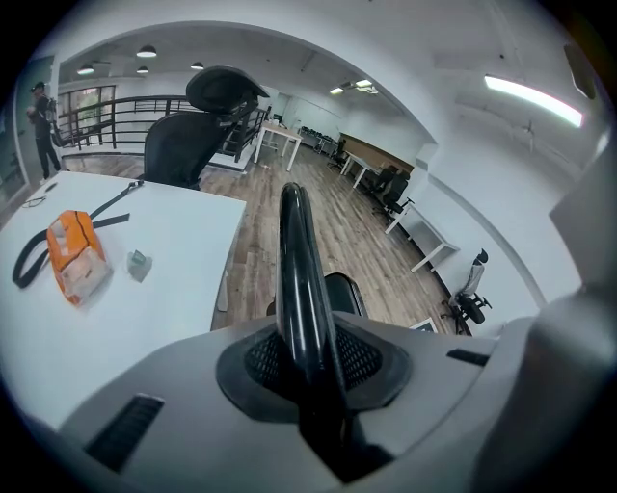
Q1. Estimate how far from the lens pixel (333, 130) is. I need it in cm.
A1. 512.1 cm

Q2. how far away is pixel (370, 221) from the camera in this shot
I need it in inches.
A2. 108.9 in

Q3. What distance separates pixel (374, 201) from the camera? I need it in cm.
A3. 397.0 cm

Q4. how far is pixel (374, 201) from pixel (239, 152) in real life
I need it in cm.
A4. 364.9 cm

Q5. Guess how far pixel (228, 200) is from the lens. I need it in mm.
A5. 361 mm

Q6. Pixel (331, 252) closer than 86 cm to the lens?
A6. No

